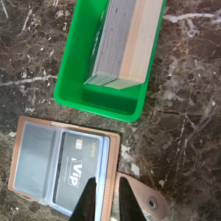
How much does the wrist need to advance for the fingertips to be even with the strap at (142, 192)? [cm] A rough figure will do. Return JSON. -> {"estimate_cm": 2}
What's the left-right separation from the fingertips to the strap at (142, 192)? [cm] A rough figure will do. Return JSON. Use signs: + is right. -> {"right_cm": 4}
